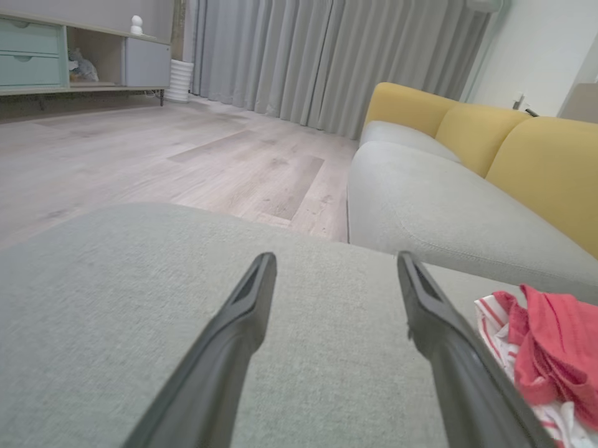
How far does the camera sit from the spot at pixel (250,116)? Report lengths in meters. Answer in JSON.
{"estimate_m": 3.26}
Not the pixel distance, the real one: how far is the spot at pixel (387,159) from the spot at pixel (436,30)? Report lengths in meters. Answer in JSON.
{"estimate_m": 2.79}
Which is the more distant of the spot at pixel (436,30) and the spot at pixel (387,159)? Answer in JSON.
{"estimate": "spot at pixel (436,30)"}
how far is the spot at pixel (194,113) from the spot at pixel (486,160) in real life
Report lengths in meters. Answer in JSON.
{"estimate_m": 2.32}
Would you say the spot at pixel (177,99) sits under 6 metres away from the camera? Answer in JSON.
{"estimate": true}
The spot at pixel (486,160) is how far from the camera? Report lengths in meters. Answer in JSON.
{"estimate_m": 1.51}
